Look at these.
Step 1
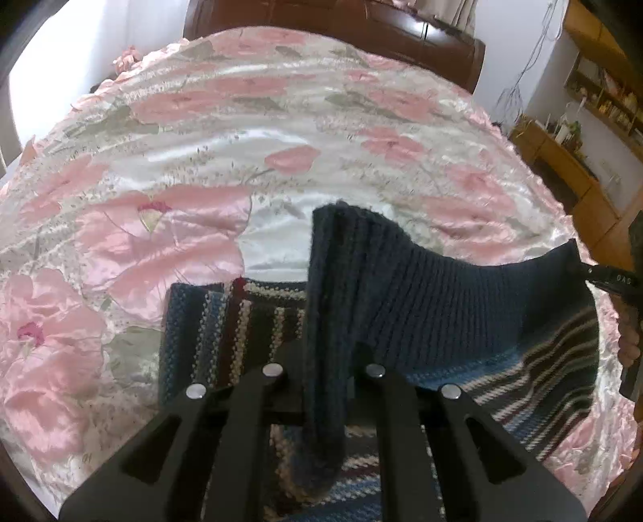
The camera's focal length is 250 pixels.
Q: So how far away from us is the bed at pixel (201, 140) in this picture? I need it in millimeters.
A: 293 millimeters
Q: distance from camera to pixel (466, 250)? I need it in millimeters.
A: 306 millimeters
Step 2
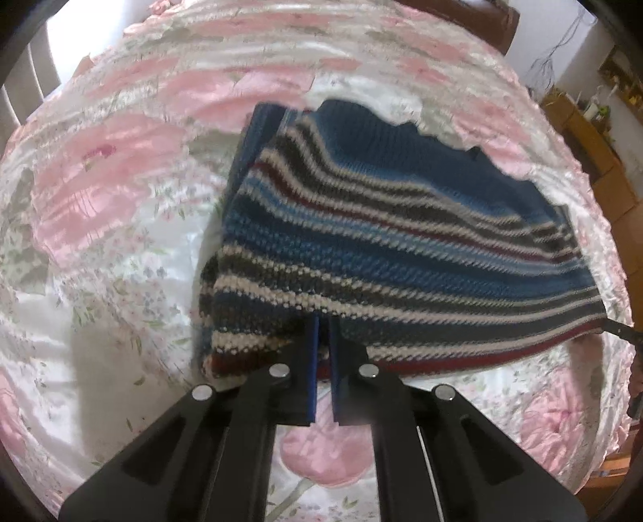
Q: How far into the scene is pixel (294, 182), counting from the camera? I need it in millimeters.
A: 164 millimeters
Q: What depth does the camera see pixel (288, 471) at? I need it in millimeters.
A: 104 millimeters
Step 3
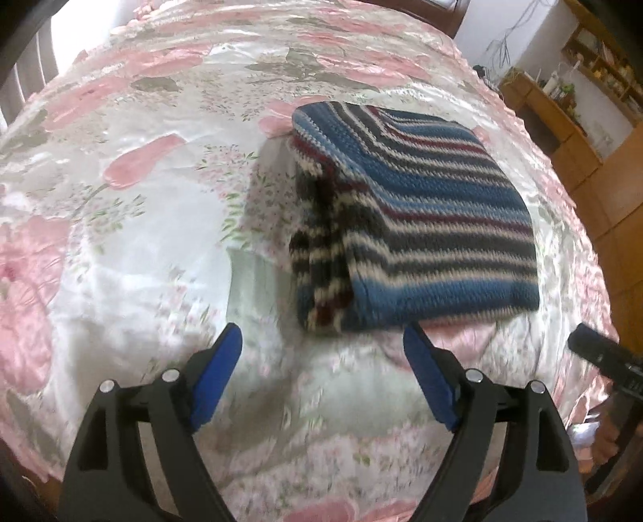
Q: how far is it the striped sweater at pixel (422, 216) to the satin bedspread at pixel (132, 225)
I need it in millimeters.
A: 232 millimeters
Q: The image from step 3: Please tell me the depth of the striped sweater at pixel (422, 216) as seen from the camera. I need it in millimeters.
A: 173 millimeters
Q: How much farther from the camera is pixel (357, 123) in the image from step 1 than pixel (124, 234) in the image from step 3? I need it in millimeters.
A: 305 millimeters
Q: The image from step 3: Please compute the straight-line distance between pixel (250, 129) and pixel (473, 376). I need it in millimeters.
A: 300 millimeters
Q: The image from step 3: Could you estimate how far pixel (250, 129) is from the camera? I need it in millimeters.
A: 248 millimeters
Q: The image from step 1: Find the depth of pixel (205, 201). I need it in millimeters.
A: 224 millimeters
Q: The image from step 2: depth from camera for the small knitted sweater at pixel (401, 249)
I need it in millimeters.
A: 167 millimeters
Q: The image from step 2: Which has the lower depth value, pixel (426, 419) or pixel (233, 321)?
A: pixel (426, 419)
